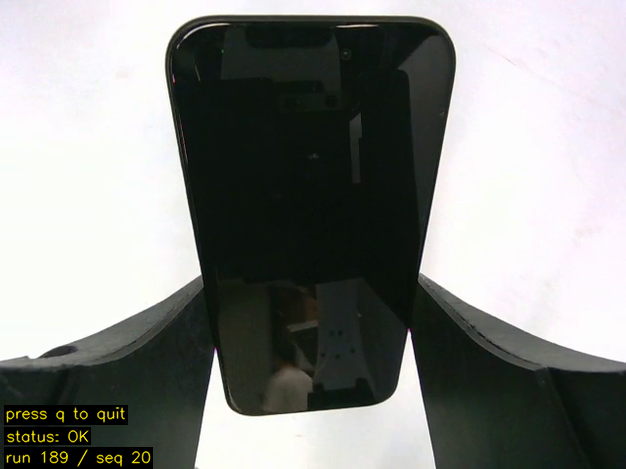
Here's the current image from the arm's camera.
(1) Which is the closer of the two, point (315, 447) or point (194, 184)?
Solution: Point (194, 184) is nearer.
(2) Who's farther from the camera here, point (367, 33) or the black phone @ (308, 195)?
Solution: Probably the black phone @ (308, 195).
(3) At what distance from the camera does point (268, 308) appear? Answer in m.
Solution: Roughly 0.130m.
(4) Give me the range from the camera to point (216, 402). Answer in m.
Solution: Somewhere near 0.285m.
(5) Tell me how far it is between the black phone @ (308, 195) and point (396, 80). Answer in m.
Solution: Just about 0.039m.
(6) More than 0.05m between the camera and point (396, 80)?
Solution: Yes.
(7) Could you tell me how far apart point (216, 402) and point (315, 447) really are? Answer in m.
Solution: Somewhere around 0.083m.
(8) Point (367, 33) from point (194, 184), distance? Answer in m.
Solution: Roughly 0.060m.
